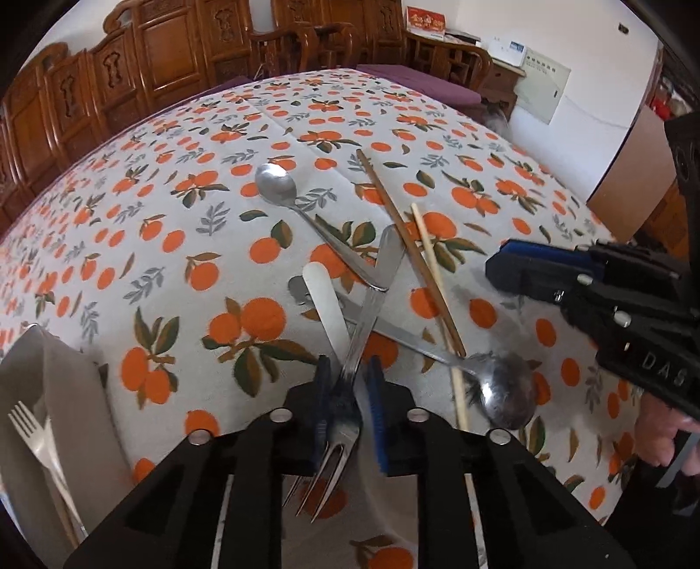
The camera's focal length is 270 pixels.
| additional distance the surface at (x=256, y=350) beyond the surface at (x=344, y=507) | 3.7 centimeters |
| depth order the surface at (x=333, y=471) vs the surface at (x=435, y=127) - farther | the surface at (x=435, y=127) |
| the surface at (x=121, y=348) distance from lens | 12.3 centimeters |
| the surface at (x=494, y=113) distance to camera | 113.5 centimeters |
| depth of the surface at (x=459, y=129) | 30.0 centimeters |
